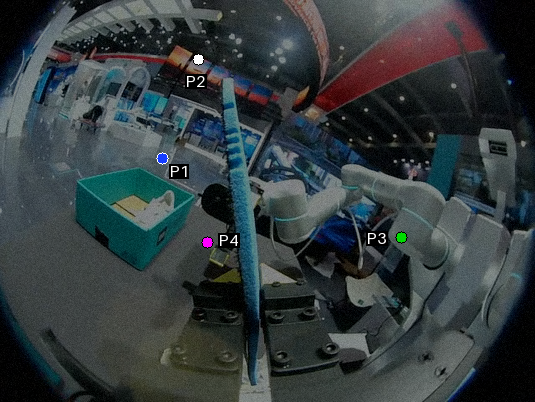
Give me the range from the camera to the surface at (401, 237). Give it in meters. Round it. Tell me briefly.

It's about 0.3 m away.

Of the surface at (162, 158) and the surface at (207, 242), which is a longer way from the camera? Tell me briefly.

Looks like the surface at (162, 158).

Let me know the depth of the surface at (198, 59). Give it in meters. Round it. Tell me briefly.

The depth is 5.4 m.

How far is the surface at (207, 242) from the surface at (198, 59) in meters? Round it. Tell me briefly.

~8.1 m

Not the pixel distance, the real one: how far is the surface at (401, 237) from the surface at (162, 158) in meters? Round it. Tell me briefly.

It comes to 5.2 m.

